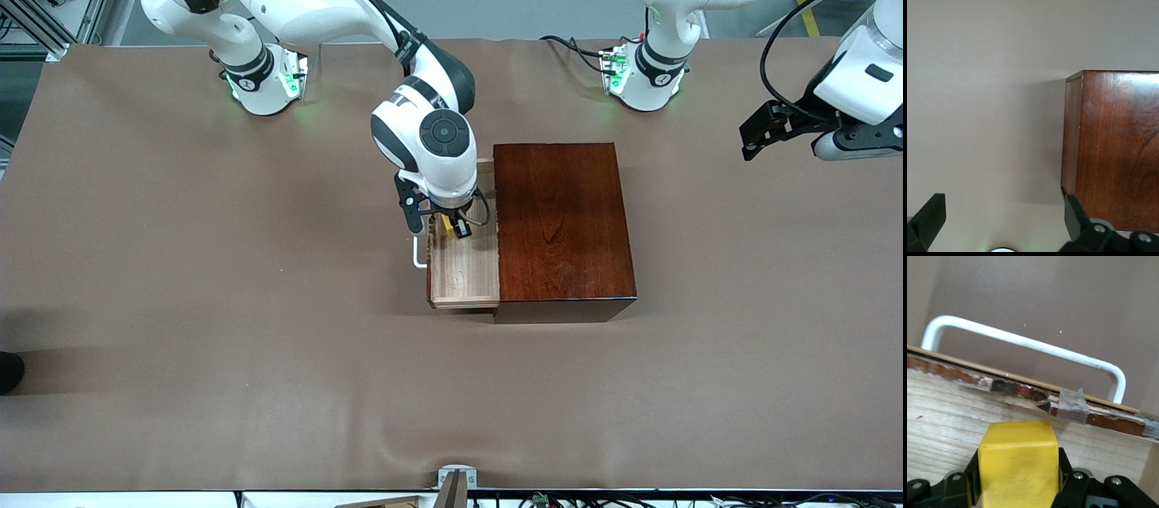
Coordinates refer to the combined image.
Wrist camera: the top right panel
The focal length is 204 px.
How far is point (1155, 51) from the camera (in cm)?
57.5
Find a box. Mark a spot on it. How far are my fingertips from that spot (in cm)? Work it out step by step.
Where the fingertips would meet: pixel (1004, 205), depth ~ 16.4 cm
Box: pixel (1126, 152), depth ~ 41.6 cm
Forward = object depth - fingertip depth = 41.6 - 16.4 = 25.2 cm
Right of the fingertips ~ 23.4 cm
Down from the fingertips ~ -1.2 cm
Total distance = sqrt(forward**2 + right**2 + down**2) = sqrt(25.2**2 + 23.4**2 + (-1.2)**2) = 34.4 cm
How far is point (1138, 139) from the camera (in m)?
0.410
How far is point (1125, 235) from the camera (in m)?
0.625
